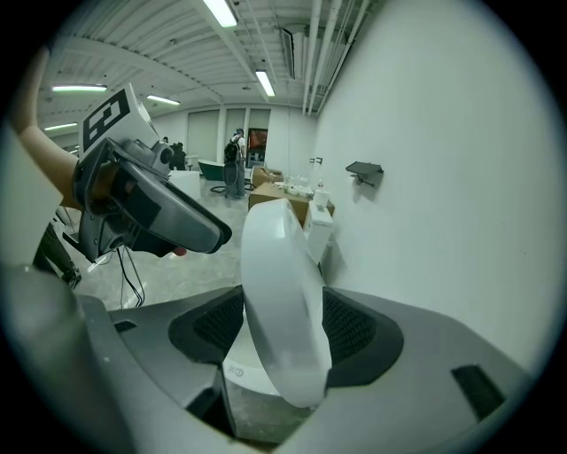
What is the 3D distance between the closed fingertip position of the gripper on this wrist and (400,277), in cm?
49.9

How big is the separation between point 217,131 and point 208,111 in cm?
89.2

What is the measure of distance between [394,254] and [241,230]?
1760 mm

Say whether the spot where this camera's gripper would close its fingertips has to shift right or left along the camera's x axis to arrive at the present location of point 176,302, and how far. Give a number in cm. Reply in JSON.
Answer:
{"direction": "left", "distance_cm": 5.1}

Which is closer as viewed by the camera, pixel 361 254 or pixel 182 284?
pixel 361 254

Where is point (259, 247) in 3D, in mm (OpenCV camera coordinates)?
(-20, 19, 106)

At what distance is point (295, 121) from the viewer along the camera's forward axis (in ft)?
11.520

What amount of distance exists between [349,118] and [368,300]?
1.540 metres

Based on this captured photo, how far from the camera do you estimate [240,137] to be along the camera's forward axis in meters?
2.313

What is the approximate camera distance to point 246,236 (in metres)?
0.109

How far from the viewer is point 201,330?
1.88 inches

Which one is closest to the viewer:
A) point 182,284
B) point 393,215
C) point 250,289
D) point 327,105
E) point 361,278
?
point 250,289

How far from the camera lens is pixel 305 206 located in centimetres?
122.1

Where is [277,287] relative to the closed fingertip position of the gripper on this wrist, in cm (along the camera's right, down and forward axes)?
(0.3, -0.5, -1.1)

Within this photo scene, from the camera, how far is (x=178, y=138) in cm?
364.8

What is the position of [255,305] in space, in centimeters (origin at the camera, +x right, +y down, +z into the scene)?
(-2.1, 6.2, 9.2)

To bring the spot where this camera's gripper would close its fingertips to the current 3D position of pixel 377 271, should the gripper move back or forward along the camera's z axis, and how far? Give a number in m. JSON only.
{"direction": "forward", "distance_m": 0.378}

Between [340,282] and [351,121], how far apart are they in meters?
1.365

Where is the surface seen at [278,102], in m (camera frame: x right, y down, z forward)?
(-0.152, -3.717, 3.224)

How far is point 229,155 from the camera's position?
2.325 metres

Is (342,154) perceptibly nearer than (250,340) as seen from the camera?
No

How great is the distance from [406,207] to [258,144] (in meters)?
4.741

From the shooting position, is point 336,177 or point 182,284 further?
point 336,177

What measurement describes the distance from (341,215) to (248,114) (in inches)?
184.47

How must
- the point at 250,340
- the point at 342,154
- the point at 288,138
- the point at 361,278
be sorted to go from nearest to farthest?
the point at 361,278 → the point at 250,340 → the point at 342,154 → the point at 288,138

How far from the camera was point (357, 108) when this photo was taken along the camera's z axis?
82.7 centimetres

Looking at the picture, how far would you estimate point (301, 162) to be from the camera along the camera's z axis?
157.81 inches
